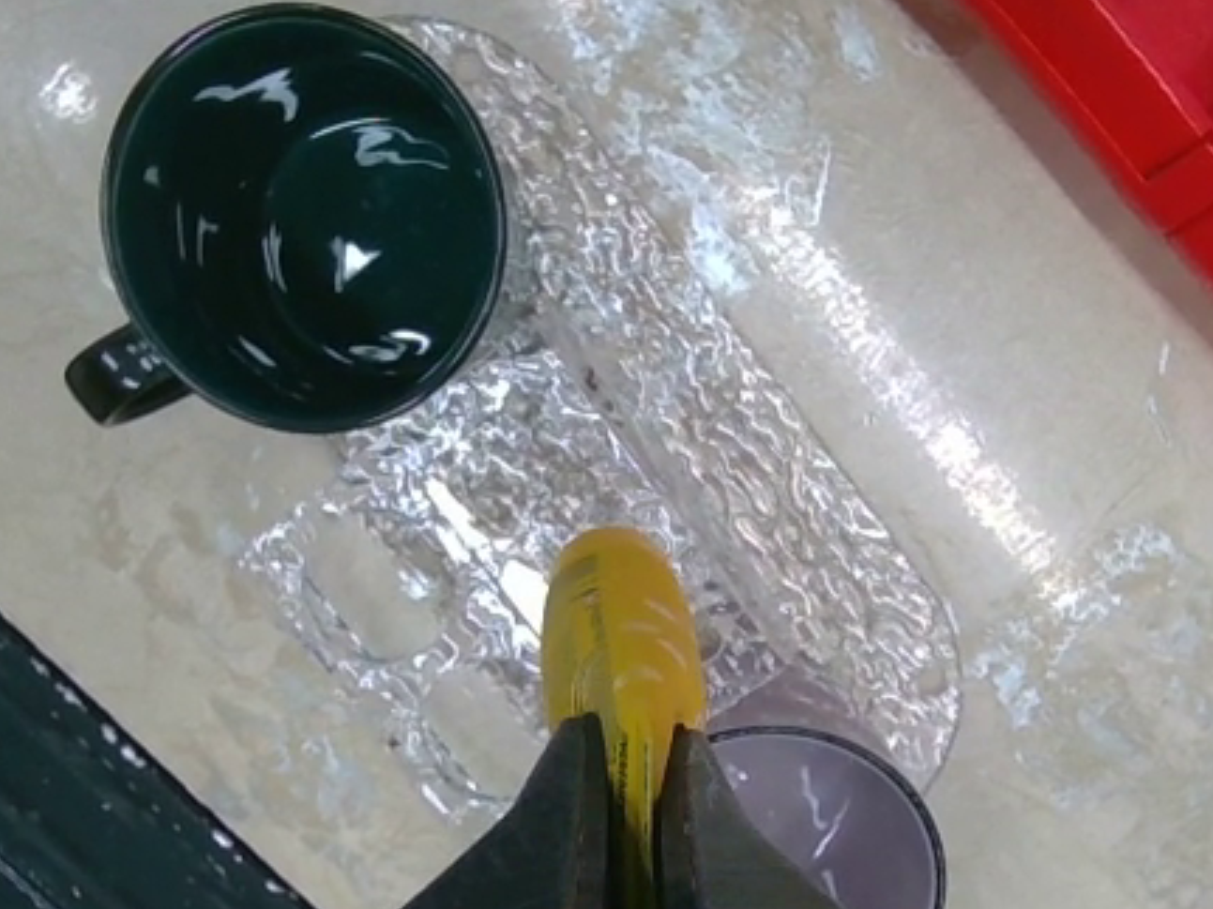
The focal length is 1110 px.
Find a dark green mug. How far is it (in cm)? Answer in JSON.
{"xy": [305, 201], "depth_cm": 30.6}
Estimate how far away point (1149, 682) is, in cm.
35.5
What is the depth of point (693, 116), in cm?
31.4
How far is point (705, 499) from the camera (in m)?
0.341
